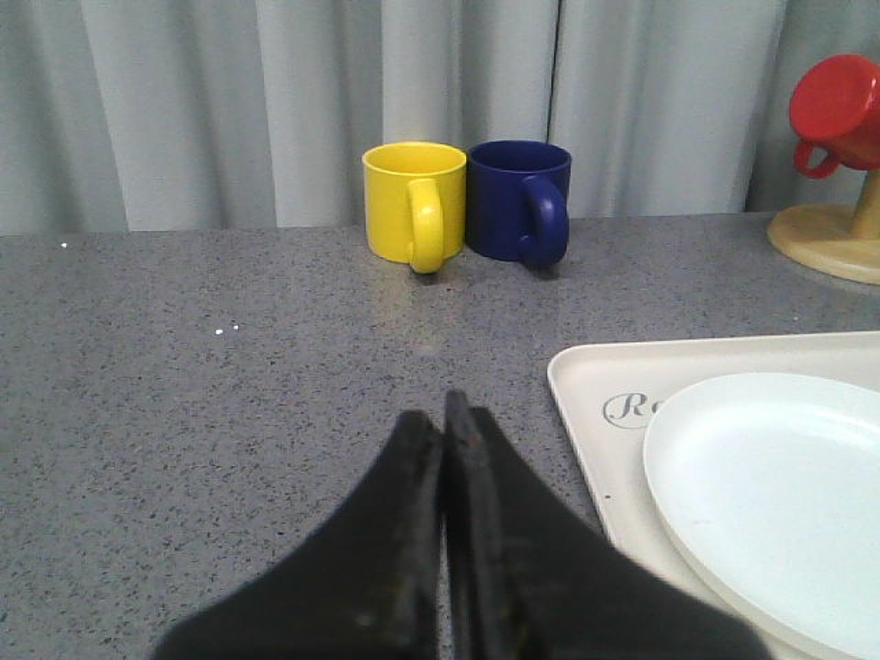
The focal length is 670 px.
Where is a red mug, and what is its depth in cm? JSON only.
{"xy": [835, 99], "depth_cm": 49.4}
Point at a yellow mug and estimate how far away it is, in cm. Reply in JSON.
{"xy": [414, 179], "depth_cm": 53.3}
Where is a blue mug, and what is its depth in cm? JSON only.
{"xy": [517, 178], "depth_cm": 53.8}
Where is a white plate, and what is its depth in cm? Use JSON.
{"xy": [762, 461], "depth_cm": 36.5}
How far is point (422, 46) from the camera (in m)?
0.573
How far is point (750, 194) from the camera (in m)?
0.681
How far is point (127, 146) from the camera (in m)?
0.597
